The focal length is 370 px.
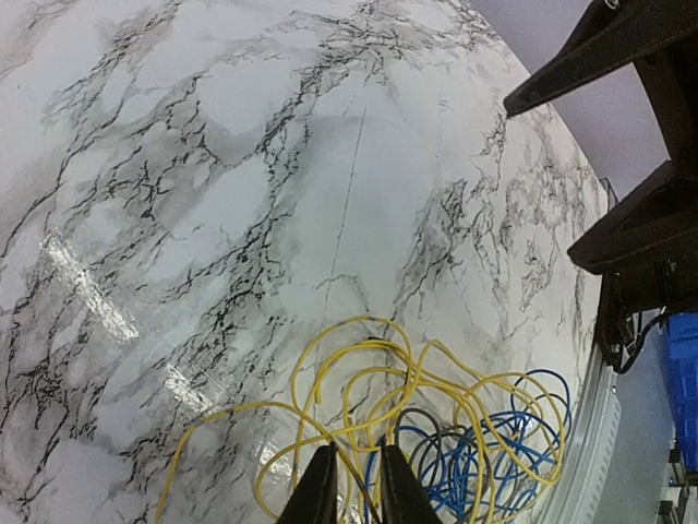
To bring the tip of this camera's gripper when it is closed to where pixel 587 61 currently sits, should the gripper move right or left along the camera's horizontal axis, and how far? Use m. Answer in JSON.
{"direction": "right", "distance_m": 0.049}

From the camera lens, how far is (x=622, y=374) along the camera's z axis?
0.35m

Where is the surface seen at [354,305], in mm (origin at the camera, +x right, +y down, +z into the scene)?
(0, 17, 172)

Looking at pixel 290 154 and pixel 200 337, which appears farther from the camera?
pixel 290 154

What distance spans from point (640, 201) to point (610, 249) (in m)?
0.03

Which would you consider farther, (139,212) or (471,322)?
(471,322)

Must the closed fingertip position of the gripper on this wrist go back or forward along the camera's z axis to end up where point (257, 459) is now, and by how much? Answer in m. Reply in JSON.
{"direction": "forward", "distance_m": 0.036}

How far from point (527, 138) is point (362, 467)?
33.2cm

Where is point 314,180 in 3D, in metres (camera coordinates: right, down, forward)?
(-0.020, -0.043, 0.177)

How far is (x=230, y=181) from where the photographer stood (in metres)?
0.15

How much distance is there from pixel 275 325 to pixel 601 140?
0.56 m

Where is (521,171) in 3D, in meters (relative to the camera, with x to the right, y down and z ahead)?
(0.149, -0.087, 0.300)

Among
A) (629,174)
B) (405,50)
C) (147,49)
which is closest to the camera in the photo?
(147,49)

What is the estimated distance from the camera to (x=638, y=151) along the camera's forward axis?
42.9cm

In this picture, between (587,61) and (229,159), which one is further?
(229,159)

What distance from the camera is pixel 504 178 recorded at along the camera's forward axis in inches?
10.94

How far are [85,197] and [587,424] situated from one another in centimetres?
39.8

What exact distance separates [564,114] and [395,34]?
0.35 m

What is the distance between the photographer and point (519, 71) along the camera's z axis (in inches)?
15.14

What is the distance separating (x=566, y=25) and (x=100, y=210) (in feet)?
1.82

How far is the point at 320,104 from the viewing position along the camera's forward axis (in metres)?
0.19

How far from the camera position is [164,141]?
13.9cm

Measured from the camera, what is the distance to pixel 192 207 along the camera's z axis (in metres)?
0.14

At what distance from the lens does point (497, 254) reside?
244 mm

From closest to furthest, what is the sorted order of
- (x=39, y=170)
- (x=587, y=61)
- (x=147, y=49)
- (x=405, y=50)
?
(x=587, y=61)
(x=39, y=170)
(x=147, y=49)
(x=405, y=50)

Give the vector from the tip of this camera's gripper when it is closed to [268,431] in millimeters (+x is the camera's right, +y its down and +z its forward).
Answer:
(-36, 12, 42)

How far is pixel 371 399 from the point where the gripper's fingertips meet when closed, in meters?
0.07
